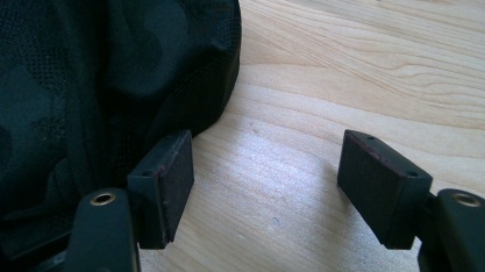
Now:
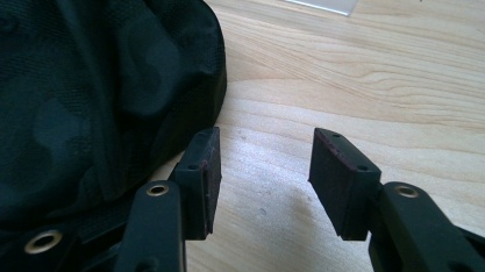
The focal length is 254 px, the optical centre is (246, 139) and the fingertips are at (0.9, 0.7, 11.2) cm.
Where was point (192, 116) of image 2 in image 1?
[198, 102]
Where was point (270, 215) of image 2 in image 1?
[284, 226]
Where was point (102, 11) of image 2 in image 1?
out of view
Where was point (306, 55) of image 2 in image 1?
[331, 40]
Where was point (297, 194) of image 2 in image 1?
[316, 203]
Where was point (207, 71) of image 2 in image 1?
[220, 46]
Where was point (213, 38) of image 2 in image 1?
[228, 8]
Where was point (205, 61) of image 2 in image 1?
[217, 34]
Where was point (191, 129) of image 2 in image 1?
[195, 117]
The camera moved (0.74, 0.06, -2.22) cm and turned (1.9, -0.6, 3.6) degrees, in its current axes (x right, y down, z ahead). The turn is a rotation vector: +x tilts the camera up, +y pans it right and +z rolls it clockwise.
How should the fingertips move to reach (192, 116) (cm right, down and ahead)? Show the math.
Match in image 1: (198, 102)
Lens distortion: small
With the camera's turn undone = (198, 102) rotated by (-1.9, 0.6, -3.6) degrees = (199, 114)
Disparity in x = 199 - 192 = 7 px, too small to triangulate
Depth ≈ 11.1 cm
Right of the camera = (x - centre x) * depth / focal length = (192 - 246) * 11.1 / 254 = -2.4 cm
Down from the camera = (y - centre y) * depth / focal length = (116 - 139) * 11.1 / 254 = -1.0 cm
Offset = (right, down, depth) - fingertips = (-2.4, -1.0, 11.1) - (0.9, 0.7, 11.2) = (-3.3, -1.7, -0.1) cm
Is that point where the fingertips would close? maybe
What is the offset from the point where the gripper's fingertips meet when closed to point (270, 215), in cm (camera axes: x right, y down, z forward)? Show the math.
Match in image 1: (284, 226)
Lens distortion: small
With the camera's turn undone = (284, 226) rotated by (-1.9, 0.6, -3.6) degrees = (293, 233)
Disparity in x = 293 - 270 = 23 px
Pixels from centre = 293 - 246 = 47 px
Depth = (focal length * move right - pixels from centre * move ahead) / disparity = (254 * 0.74 - 47 * (-2.22)) / 23 = (187.96 - (-104.34)) / 23 = 292.3 / 23 = 12.7 cm
Right of the camera = (x - centre x) * depth / focal length = (270 - 246) * 12.7 / 254 = 1.2 cm
Down from the camera = (y - centre y) * depth / focal length = (215 - 139) * 12.7 / 254 = 3.8 cm
Offset = (right, down, depth) - fingertips = (1.2, 3.8, 12.7) - (0.9, 0.7, 11.2) = (0.3, 3.1, 1.5) cm
Is that point where the fingertips would close? no
